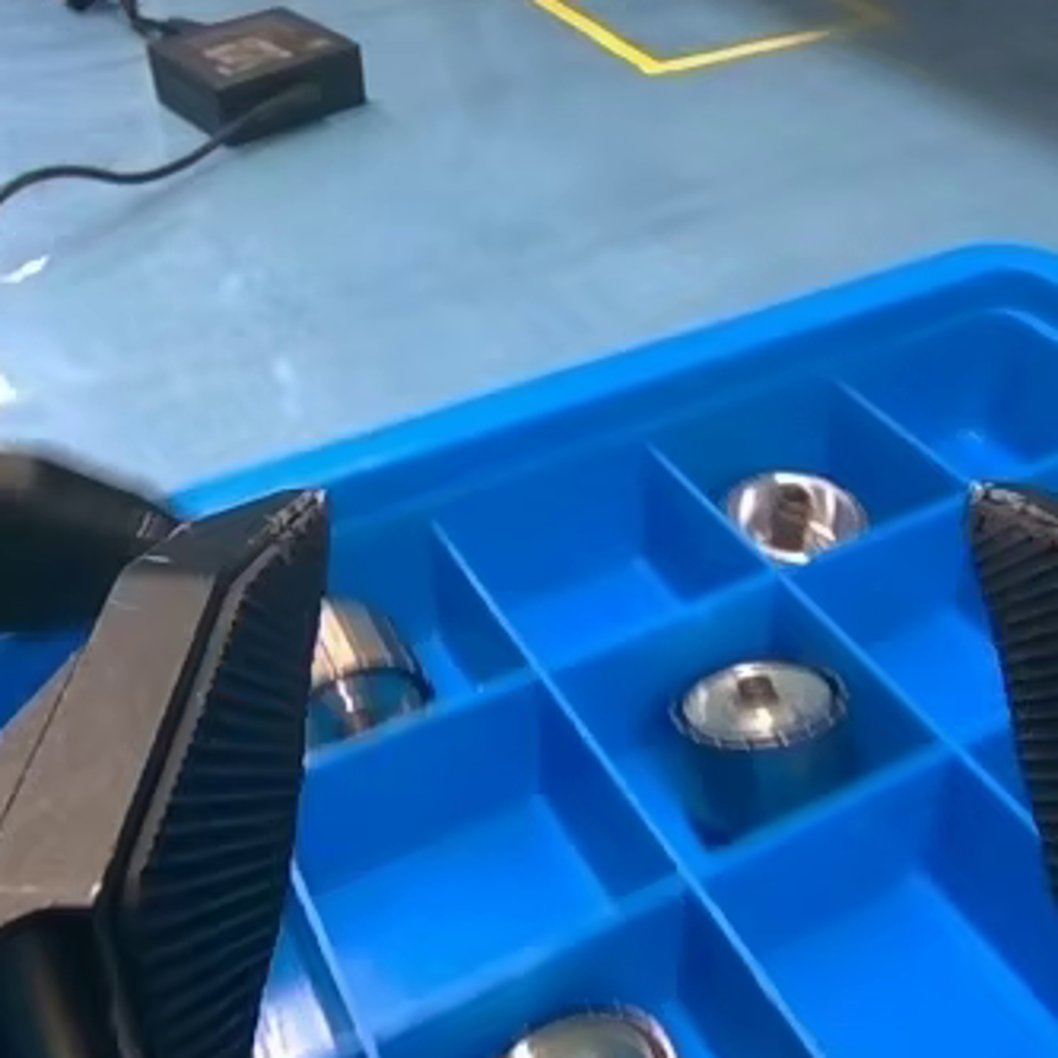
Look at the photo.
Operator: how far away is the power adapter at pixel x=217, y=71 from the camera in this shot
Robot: 55.8 centimetres
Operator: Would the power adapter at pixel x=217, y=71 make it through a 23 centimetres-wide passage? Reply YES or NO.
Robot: YES
